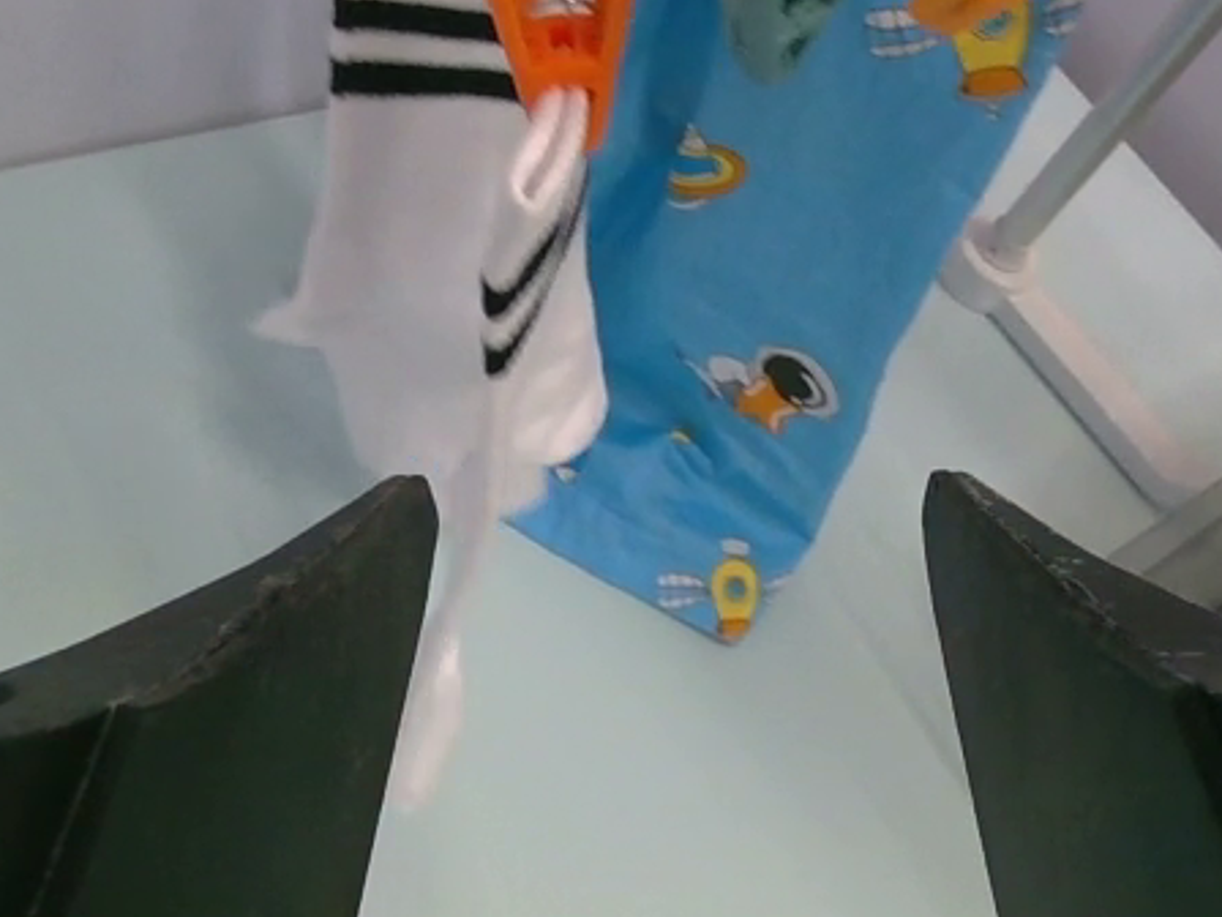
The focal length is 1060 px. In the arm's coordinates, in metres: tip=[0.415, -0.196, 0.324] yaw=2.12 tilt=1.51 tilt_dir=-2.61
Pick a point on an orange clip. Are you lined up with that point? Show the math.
Orange clip: at (574, 42)
Where the gripper would land if lowered straight down: (433, 877)
Offset right in the image: about -0.020 m (as if seen from straight overhead; perspective puts the point's pixel right of the landing spot)
Offset up in the image: about 0.096 m
Image right, in the arm's axes = (cos(yaw), sin(yaw)) = (cos(2.12), sin(2.12)) = (-0.522, 0.853)
Image up, in the arm's axes = (-sin(yaw), cos(yaw)) = (-0.853, -0.522)
Move = offset right * image right + offset up * image up = -0.020 * (-0.522, 0.853) + 0.096 * (-0.853, -0.522) = (-0.071, -0.067) m
Goal = tip + move = (0.415, -0.196) + (-0.071, -0.067) = (0.344, -0.263) m
Length of the move = sqrt((-0.071)^2 + (-0.067)^2) = 0.098 m
Lined up (within 0.02 m)? 0.098 >= 0.02, so no
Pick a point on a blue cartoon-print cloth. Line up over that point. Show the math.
Blue cartoon-print cloth: at (773, 225)
Where the gripper would land if lowered straight down: (433, 877)
Offset right in the image: about 0.072 m
Offset up in the image: about 0.181 m
Image right, in the arm's axes = (cos(yaw), sin(yaw)) = (cos(2.12), sin(2.12)) = (-0.522, 0.853)
Image up, in the arm's axes = (-sin(yaw), cos(yaw)) = (-0.853, -0.522)
Move = offset right * image right + offset up * image up = 0.072 * (-0.522, 0.853) + 0.181 * (-0.853, -0.522) = (-0.192, -0.033) m
Goal = tip + move = (0.415, -0.196) + (-0.192, -0.033) = (0.223, -0.229) m
Length of the move = sqrt((-0.192)^2 + (-0.033)^2) = 0.195 m
Lined up before moving (within 0.02 m)? 0.195 >= 0.02, so no
